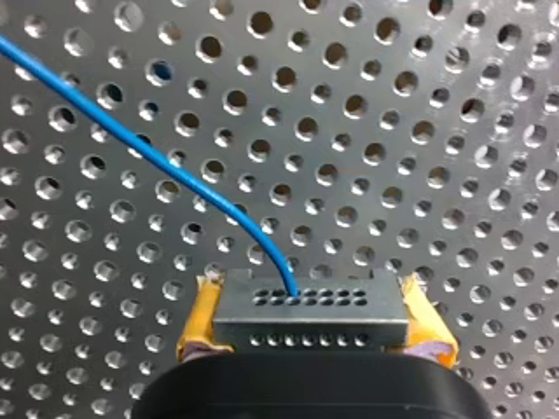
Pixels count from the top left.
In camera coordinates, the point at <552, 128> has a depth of 20.4 cm.
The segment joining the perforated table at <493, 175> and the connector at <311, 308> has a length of 13.3 cm.
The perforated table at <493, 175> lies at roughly 21.1 cm from the camera.
